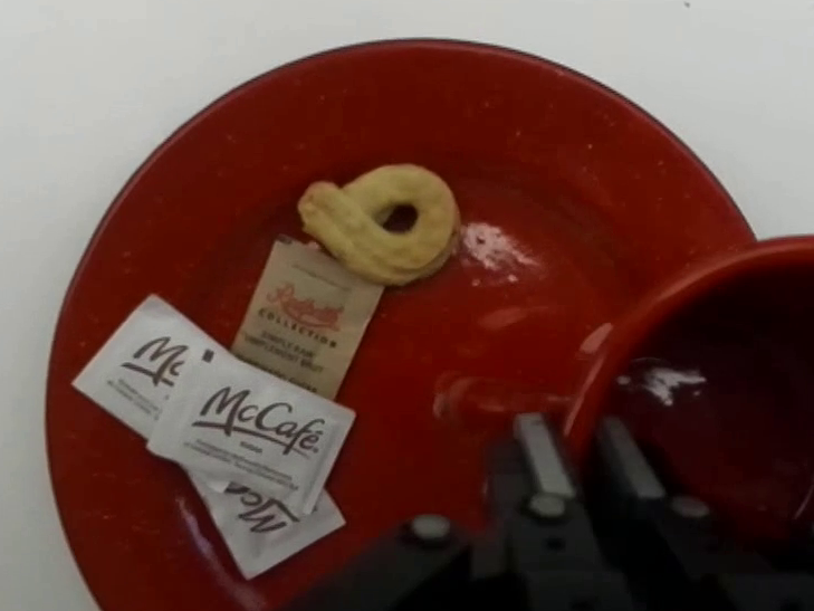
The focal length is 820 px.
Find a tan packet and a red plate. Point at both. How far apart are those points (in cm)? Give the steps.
Tan packet: at (312, 303), depth ~ 29.0 cm
Red plate: at (595, 208), depth ~ 28.5 cm
Difference across the image ~ 10.4 cm
Depth difference = 29.0 - 28.5 = 0.5 cm
Total distance = sqrt(difference across the image**2 + depth difference**2) = sqrt(10.4**2 + 0.5**2) = 10.4 cm
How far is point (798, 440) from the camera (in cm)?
21.2
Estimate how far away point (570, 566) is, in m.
0.11
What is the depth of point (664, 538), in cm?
12.3
